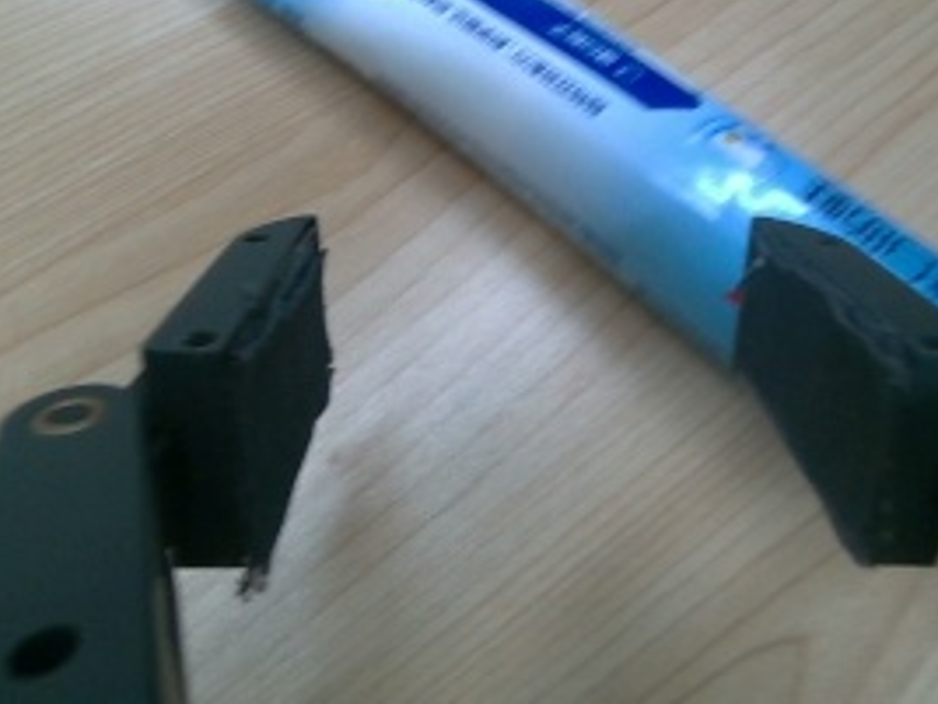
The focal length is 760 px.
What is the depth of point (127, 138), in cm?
16.7
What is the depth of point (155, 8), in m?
0.184
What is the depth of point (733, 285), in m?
0.130
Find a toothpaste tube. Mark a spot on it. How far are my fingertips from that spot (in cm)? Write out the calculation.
Where the fingertips would meet: at (520, 251), depth ≈ 10.8 cm
Toothpaste tube: at (649, 169), depth ≈ 13.5 cm
Ahead = object depth - fingertip depth = 13.5 - 10.8 = 2.7 cm
Right of the fingertips ≈ 2.4 cm
Down from the fingertips ≈ -1.6 cm
Straight-line distance = √(ahead² + right² + down²) = √(2.7² + 2.4² + (-1.6)²) = 4.0 cm
